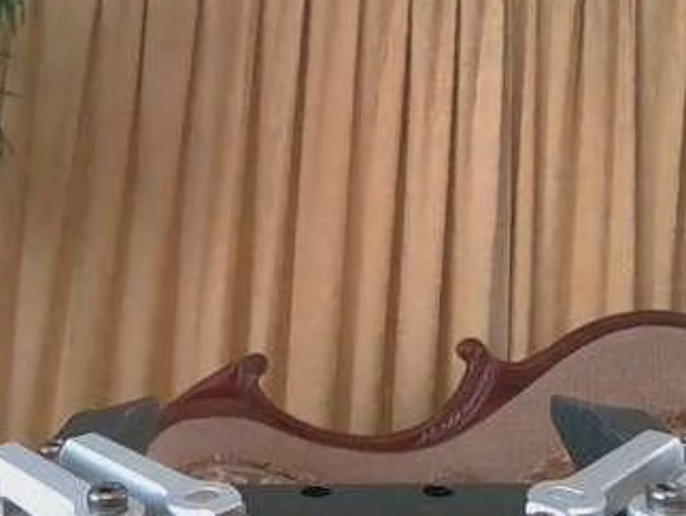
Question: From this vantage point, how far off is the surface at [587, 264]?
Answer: 281.0 centimetres

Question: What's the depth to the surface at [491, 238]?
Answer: 268.9 centimetres

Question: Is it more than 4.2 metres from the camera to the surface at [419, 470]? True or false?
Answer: False

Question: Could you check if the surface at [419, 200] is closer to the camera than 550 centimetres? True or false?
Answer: True

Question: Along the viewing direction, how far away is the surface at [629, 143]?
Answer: 281.7 centimetres

